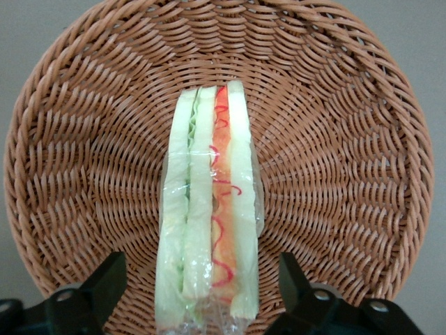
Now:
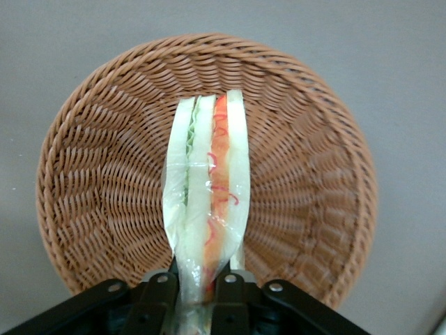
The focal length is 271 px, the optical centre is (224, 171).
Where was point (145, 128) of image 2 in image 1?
[149, 96]
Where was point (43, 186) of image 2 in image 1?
[14, 158]
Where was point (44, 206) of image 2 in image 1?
[15, 184]
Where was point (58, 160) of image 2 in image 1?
[35, 125]
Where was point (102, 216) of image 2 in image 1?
[88, 202]
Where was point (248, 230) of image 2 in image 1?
[266, 228]
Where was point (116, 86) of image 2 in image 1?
[116, 35]
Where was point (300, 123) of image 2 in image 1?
[340, 99]
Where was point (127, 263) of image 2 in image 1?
hidden
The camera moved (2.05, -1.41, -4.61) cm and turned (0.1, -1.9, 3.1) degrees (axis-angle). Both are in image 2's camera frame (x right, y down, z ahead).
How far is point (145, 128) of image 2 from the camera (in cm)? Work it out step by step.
Match in image 1: (149, 96)
Lens distortion: small
With the camera's turn undone = (149, 96) rotated by (-0.1, 1.9, -3.1) degrees = (155, 101)
Disparity in y = 101 − 128 = -27 px
Pixels from centre = 101 − 171 = -70 px
Depth = (focal length × move down − pixels from centre × move ahead) / disparity = (271 × (-1.41) − (-70) × (-4.61)) / (-27) = (-382.11 − 322.7) / (-27) = -704.81 / (-27) = 26.1 cm
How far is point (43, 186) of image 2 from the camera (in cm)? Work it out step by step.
Match in image 1: (14, 158)
Lens distortion: small
With the camera's turn undone = (14, 158) rotated by (-0.1, 1.9, -3.1) degrees = (28, 170)
Disparity in y = 170 − 186 = -16 px
Pixels from centre = 170 − 171 = -1 px
Depth = (focal length × move down − pixels from centre × move ahead) / disparity = (271 × (-1.41) − (-1) × (-4.61)) / (-16) = (-382.11 − 4.61) / (-16) = -386.72 / (-16) = 24.2 cm
